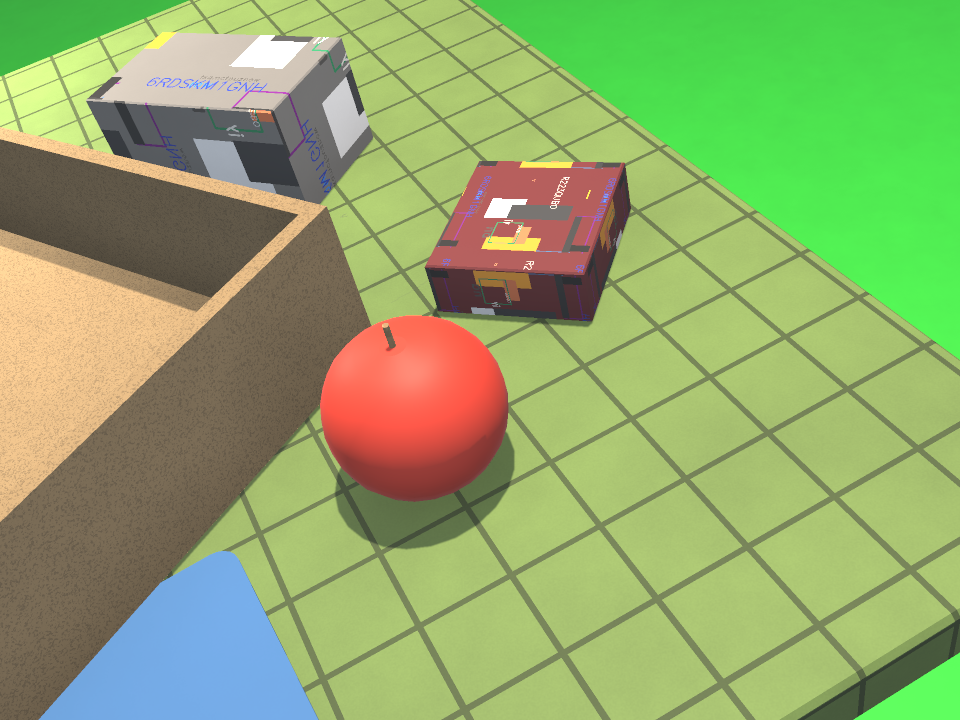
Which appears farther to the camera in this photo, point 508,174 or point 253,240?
point 508,174

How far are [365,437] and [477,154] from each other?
0.816 feet

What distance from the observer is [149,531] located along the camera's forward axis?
1.287ft

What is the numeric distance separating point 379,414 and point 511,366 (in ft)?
0.324

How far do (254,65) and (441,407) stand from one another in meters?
0.279

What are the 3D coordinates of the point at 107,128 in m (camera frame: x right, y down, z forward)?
(-0.204, -0.127, 0.582)

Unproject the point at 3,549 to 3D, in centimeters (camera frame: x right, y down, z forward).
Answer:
(-15.3, 6.1, 34.1)

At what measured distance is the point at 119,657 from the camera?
0.383 meters

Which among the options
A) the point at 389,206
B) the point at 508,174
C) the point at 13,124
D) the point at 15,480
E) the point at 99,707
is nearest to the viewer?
the point at 99,707

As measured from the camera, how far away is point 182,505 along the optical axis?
40.3 cm

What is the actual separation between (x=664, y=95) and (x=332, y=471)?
1482 mm

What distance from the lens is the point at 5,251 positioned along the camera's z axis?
59.1 cm

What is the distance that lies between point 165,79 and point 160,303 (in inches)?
5.11

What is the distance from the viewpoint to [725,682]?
33.2 cm

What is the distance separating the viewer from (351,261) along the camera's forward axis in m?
0.528

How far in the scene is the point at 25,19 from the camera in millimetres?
2604

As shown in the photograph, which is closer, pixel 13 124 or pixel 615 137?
pixel 615 137

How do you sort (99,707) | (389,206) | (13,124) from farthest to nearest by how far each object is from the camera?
(13,124) > (389,206) > (99,707)

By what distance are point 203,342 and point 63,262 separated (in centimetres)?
22.3

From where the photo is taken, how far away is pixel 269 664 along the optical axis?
1.208ft

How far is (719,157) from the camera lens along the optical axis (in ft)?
5.335

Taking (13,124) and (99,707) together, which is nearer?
(99,707)

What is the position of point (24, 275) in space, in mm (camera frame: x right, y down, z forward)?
(-244, -45, 570)
